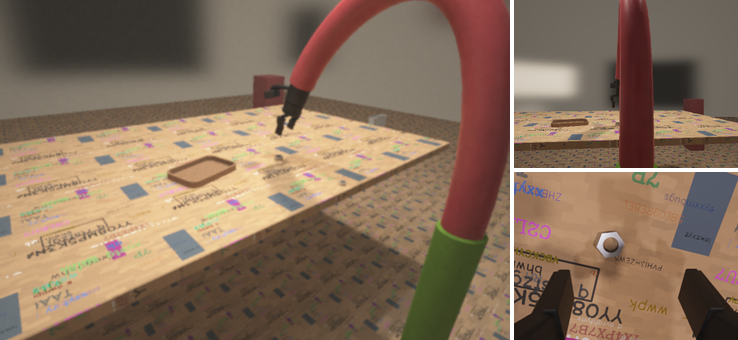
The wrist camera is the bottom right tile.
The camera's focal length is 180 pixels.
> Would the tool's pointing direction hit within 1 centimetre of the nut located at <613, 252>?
no
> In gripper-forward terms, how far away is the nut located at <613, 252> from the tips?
roughly 3.4 inches
